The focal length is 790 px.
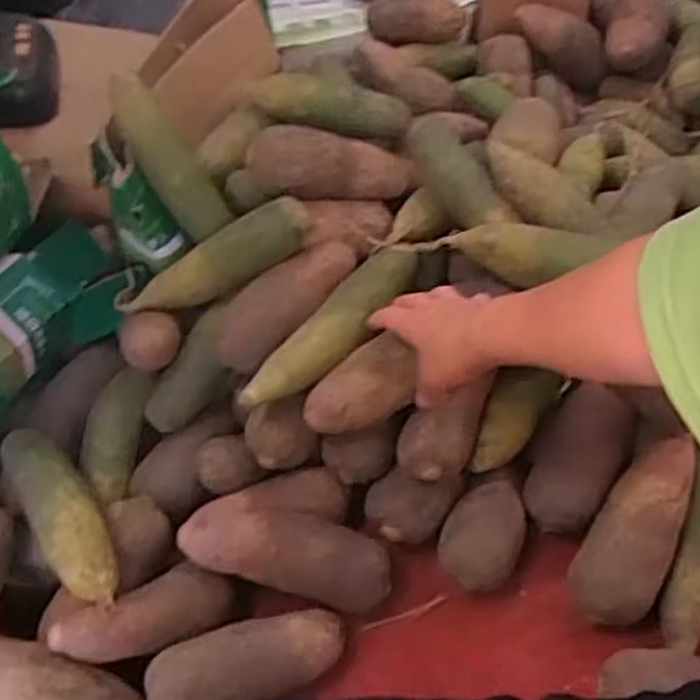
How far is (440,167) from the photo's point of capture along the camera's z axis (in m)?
0.819

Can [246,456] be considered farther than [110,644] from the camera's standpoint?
Yes

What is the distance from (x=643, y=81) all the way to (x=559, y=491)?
2.719 feet

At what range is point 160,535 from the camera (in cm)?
71.1

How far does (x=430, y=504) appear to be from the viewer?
75.2cm

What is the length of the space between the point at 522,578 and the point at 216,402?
1.167ft

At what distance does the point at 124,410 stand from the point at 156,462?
6.2 centimetres

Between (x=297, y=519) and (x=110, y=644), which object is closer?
(x=110, y=644)

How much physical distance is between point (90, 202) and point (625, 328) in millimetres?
673

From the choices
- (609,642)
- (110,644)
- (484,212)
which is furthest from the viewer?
(484,212)

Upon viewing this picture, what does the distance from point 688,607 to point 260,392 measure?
0.420 metres

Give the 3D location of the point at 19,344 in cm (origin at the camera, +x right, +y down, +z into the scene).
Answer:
(-32.7, -0.5, 76.8)

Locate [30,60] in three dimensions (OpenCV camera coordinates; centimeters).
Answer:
(-41.3, -37.3, 101.7)

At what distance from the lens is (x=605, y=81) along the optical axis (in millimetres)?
1294

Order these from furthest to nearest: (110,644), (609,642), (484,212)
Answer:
1. (484,212)
2. (609,642)
3. (110,644)

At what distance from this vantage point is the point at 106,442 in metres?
0.782

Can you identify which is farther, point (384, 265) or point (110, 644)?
point (384, 265)

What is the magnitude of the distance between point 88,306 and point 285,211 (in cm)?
27.9

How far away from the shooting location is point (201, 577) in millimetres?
682

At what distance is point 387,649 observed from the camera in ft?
2.328

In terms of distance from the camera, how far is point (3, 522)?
67.9 cm

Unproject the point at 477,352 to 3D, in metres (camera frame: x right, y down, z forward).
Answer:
(0.088, 0.002, 0.550)

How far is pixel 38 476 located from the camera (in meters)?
0.689
